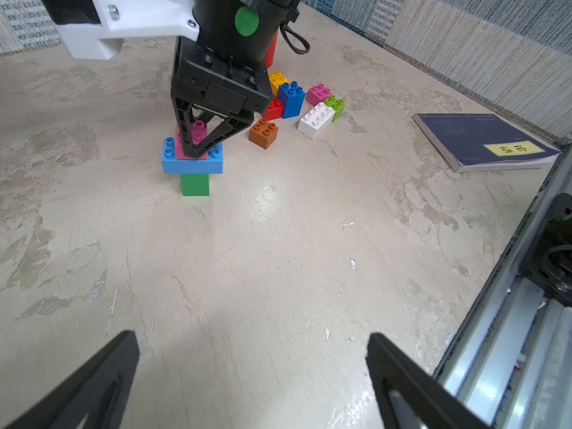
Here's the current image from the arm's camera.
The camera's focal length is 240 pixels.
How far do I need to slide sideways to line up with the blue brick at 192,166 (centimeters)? Left by 6.6cm
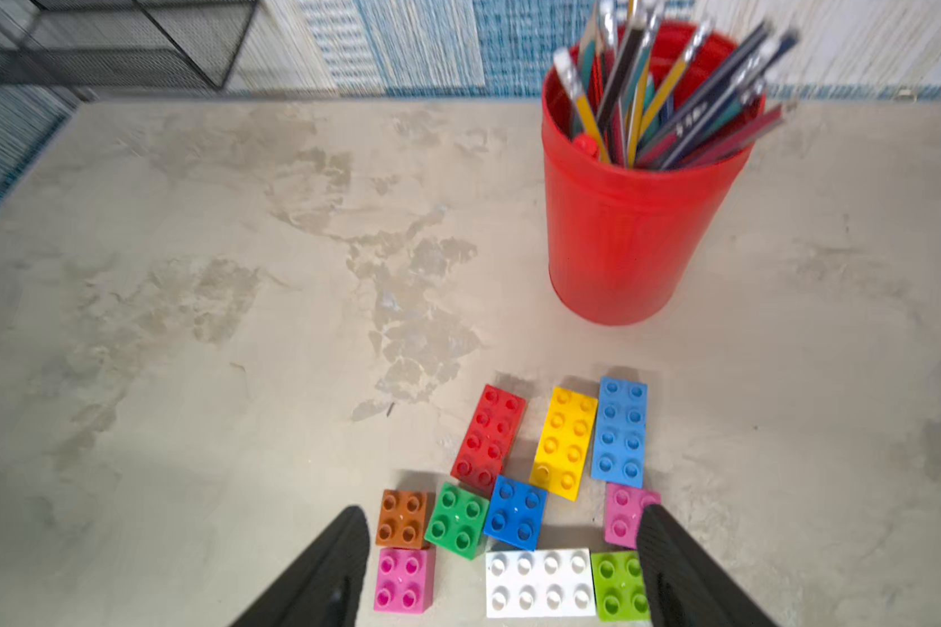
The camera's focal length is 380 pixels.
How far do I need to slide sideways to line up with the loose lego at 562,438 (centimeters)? Right by 4.0cm
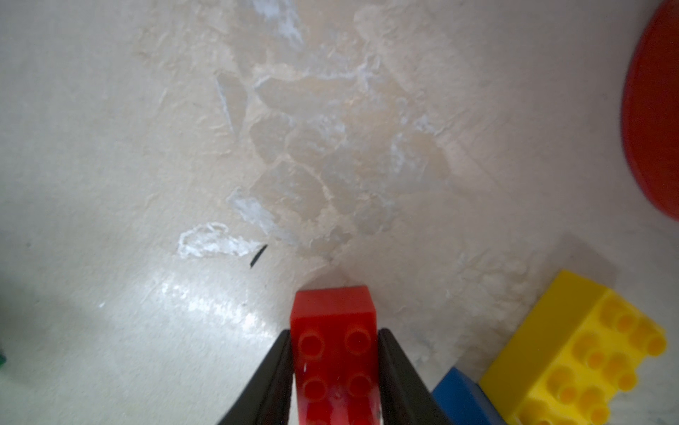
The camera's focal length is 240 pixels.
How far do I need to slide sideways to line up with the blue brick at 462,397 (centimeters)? Right by 5.4cm
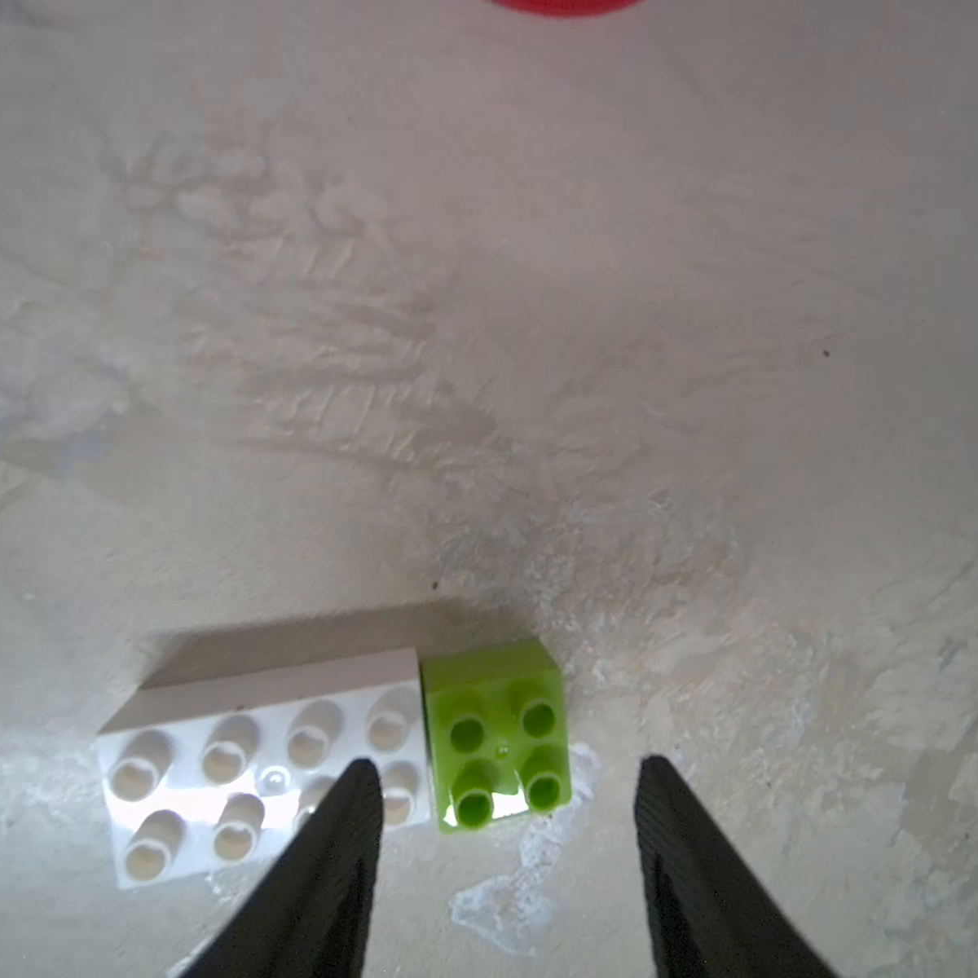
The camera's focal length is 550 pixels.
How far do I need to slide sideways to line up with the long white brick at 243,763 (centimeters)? Left by 5.6cm
